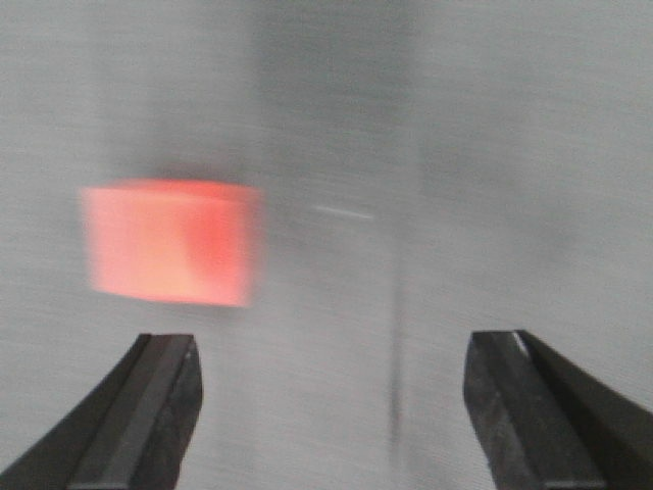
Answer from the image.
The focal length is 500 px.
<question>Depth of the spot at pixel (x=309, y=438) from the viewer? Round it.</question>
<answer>Approximately 20 centimeters</answer>
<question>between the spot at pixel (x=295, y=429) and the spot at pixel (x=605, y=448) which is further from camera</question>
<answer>The spot at pixel (x=295, y=429)</answer>
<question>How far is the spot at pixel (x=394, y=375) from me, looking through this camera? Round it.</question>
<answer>Approximately 19 centimeters</answer>
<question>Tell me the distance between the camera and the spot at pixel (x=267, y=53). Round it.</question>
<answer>Approximately 17 centimeters</answer>
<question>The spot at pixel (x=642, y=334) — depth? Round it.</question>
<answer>Approximately 18 centimeters</answer>
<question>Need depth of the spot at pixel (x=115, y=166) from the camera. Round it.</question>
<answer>Approximately 19 centimeters</answer>
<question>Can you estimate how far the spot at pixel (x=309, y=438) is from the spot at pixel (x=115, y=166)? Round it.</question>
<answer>Approximately 13 centimeters</answer>
